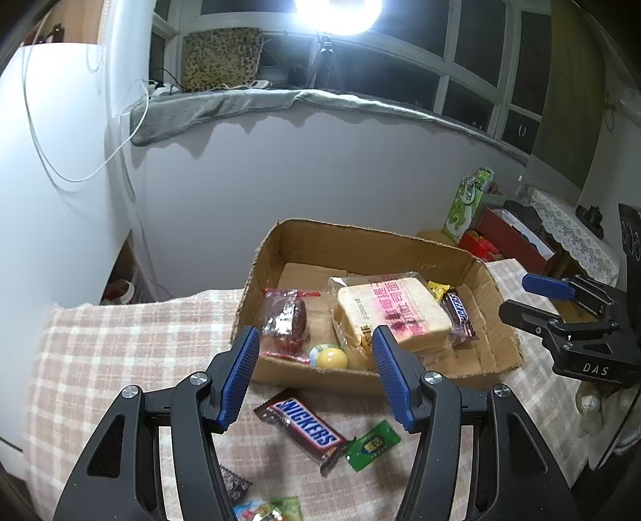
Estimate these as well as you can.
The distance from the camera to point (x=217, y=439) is 15.1 centimetres.
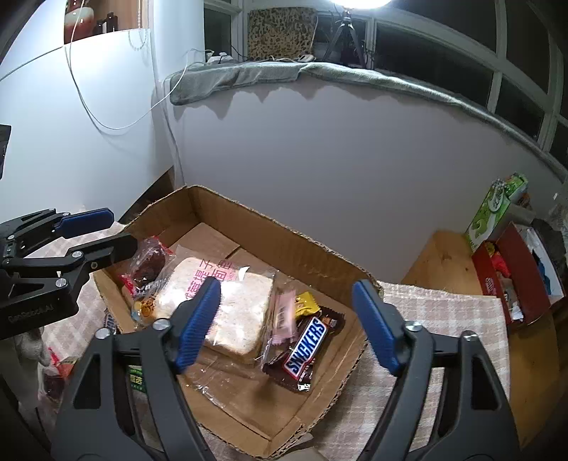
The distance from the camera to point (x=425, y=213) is 61.4 centimetres.
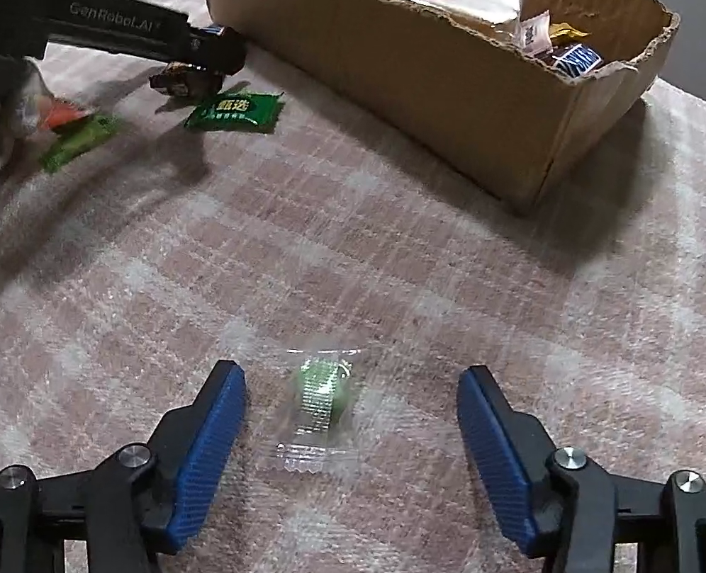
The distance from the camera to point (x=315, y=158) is 17.8 centimetres.
